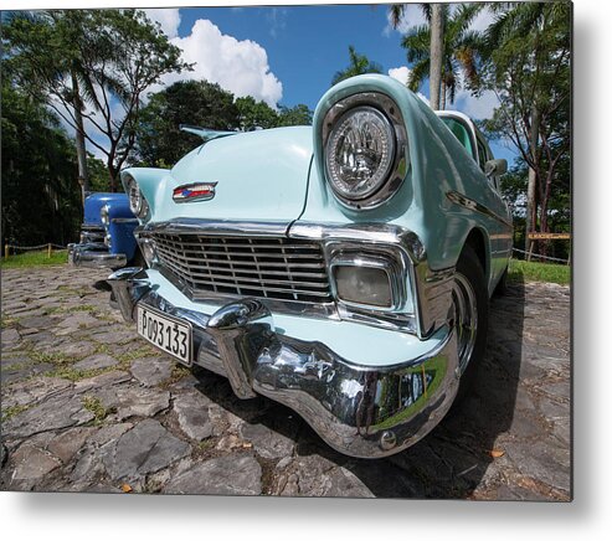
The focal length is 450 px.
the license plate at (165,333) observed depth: 168 cm
